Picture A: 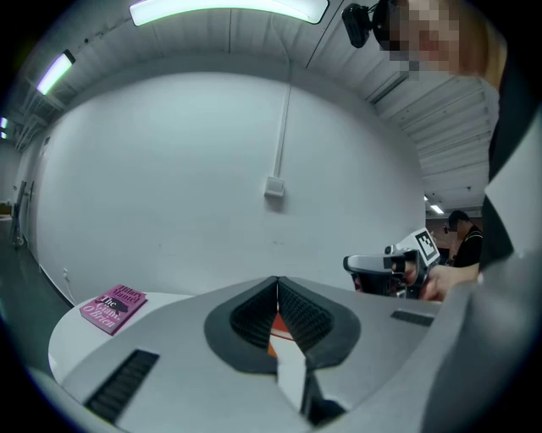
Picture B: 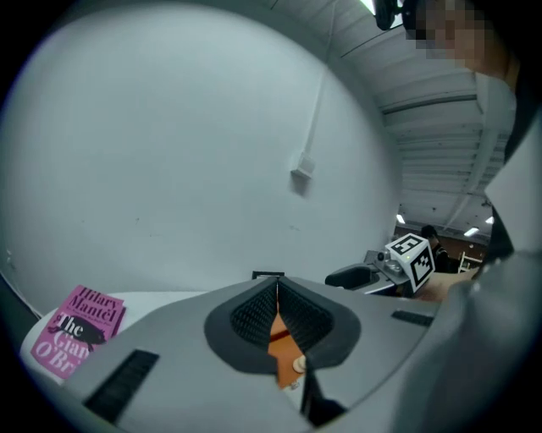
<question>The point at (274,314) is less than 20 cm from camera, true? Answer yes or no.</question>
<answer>yes</answer>
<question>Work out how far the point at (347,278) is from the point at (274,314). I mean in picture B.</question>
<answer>21.3 cm</answer>
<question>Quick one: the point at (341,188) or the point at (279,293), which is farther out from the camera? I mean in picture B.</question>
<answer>the point at (341,188)</answer>
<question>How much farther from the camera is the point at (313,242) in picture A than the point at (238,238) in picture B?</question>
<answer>20.9 cm</answer>
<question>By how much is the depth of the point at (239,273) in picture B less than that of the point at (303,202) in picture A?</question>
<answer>19.2 cm</answer>
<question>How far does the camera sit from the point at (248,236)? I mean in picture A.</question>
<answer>59.1 cm</answer>
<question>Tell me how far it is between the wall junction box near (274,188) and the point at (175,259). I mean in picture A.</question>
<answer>58.9 cm</answer>
